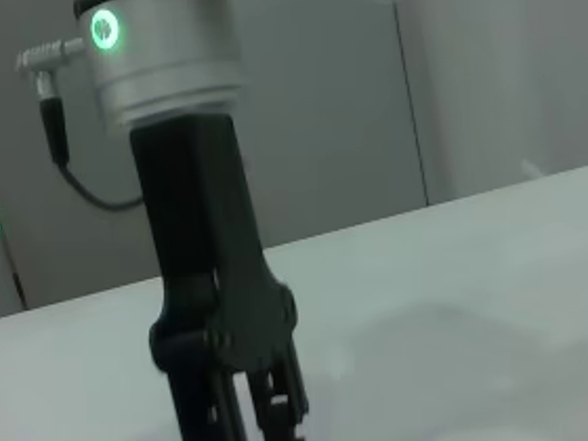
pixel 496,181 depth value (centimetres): 159.8
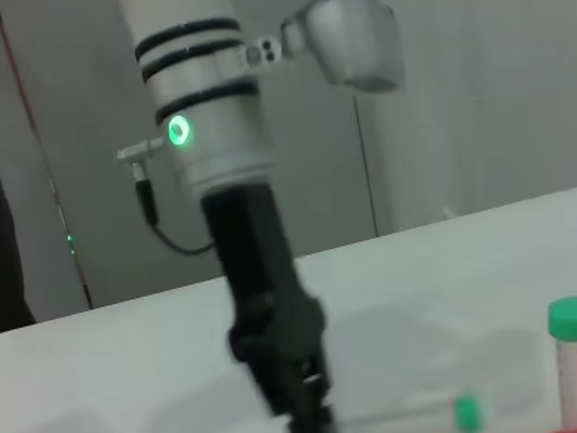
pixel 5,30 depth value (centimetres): 161.3
